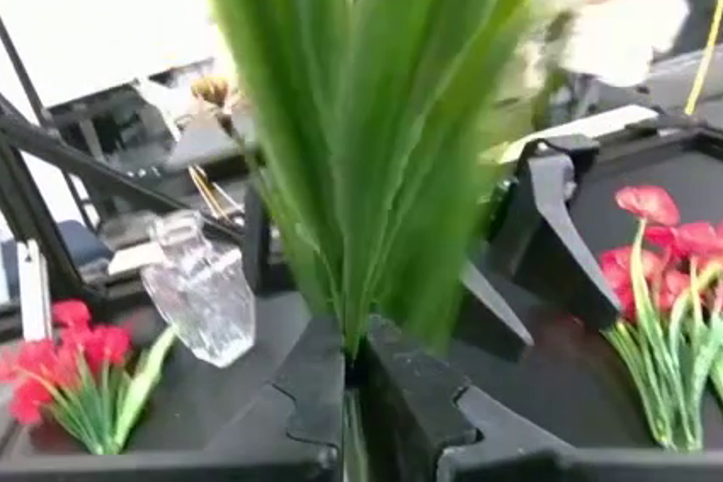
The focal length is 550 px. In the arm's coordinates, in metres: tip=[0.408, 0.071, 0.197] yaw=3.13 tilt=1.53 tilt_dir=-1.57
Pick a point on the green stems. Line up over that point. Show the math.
Green stems: pixel (349, 125)
Going straight down, the gripper lands at: (362, 336)
Gap right in the image ≈ 0.008 m, after correcting for the viewing angle (in raw pixels, the point is left of the landing spot)
Gap up in the image ≈ 0.011 m
Image right, in the arm's axes = (cos(yaw), sin(yaw)) = (cos(3.13), sin(3.13)) = (-1.000, 0.012)
Image up, in the arm's axes = (-sin(yaw), cos(yaw)) = (-0.012, -1.000)
Move = gap right × image right + gap up × image up = 0.008 × (-1.000, 0.012) + 0.011 × (-0.012, -1.000) = (-0.008, -0.011) m
New position = tip + move = (0.408, 0.071) + (-0.008, -0.011) = (0.400, 0.060) m
Distance to move = √((-0.008)² + (-0.011)²) = 0.014 m
Already lined up (within 0.02 m)? 0.014 < 0.02, so yes
